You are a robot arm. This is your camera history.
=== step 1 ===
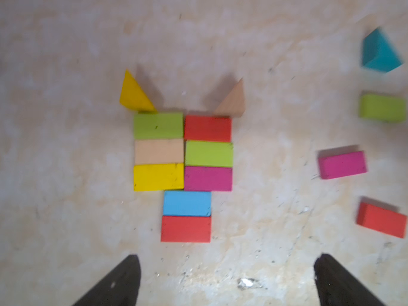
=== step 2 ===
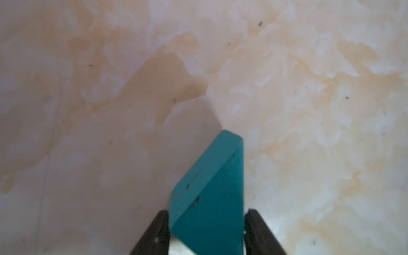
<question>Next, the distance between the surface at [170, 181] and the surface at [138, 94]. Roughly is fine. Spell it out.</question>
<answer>forty-three millimetres</answer>
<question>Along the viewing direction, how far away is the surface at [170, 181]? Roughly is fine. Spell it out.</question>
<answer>one hundred millimetres</answer>
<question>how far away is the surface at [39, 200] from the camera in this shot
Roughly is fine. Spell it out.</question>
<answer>ninety-two millimetres</answer>
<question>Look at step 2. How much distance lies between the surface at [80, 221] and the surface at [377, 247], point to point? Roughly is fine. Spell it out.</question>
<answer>one hundred seventy millimetres</answer>
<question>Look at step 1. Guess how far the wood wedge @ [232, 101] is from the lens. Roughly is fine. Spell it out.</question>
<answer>two hundred forty-four millimetres</answer>
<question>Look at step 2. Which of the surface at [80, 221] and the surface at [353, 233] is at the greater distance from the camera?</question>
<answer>the surface at [353, 233]</answer>
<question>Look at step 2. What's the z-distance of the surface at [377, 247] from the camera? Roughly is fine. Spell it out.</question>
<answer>one hundred twenty-five millimetres</answer>
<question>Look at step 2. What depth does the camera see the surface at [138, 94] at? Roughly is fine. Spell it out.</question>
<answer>ninety-three millimetres</answer>
